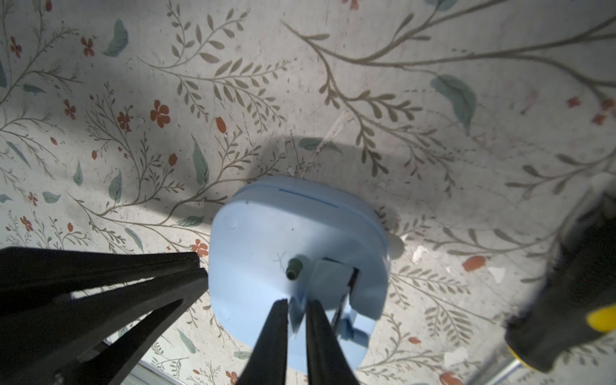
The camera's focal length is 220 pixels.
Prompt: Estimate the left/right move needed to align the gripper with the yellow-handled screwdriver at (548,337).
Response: 4.5 inches to the right

